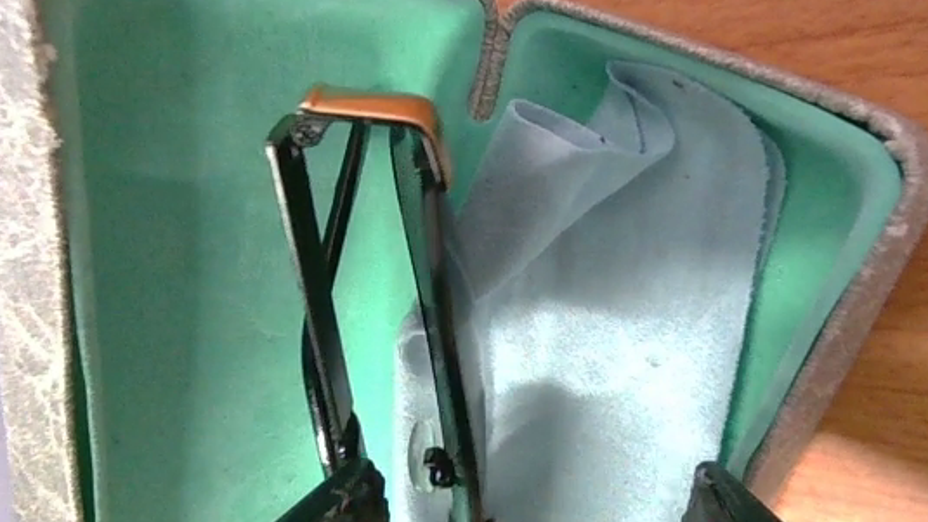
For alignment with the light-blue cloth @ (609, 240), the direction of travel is right.
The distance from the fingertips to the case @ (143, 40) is 0.074m.
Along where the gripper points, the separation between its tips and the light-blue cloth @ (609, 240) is 0.030m.
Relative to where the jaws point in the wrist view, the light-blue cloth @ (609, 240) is 0.024m up.
